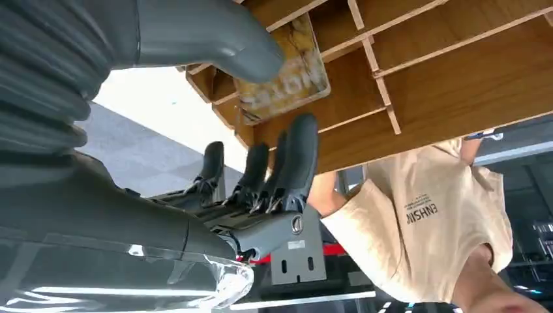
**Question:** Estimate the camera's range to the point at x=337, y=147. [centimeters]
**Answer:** It's roughly 22.2 centimeters from the lens.

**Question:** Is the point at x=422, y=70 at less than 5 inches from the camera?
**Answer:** no

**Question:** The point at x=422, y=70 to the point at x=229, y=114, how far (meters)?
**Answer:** It comes to 0.144 meters.

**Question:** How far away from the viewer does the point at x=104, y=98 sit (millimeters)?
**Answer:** Roughly 291 millimeters.

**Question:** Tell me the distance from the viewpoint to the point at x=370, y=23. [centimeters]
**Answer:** About 13.9 centimeters.

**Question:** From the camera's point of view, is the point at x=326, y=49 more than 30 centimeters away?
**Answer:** no

